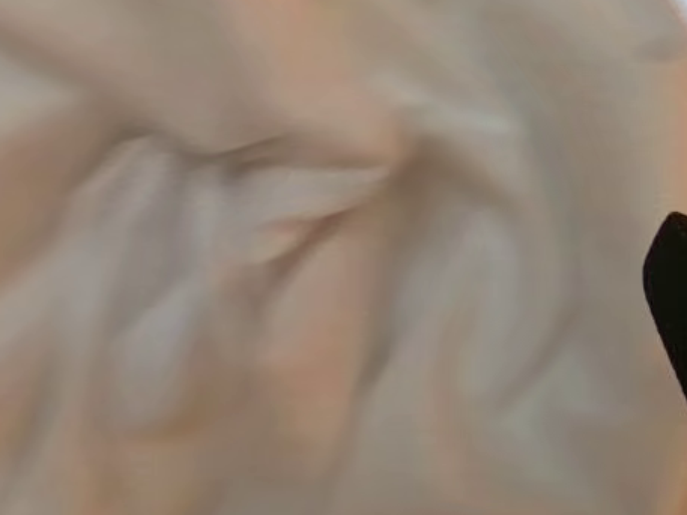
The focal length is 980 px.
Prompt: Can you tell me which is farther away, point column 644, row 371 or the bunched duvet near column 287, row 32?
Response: Point column 644, row 371.

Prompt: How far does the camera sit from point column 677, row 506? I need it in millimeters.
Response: Roughly 390 mm.

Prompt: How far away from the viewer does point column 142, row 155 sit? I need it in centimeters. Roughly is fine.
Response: Roughly 27 cm.

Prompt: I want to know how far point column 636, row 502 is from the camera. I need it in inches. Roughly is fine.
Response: Roughly 15 in.

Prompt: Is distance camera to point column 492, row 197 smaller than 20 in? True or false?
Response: True.

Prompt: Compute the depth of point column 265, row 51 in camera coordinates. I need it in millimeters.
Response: Roughly 308 mm.

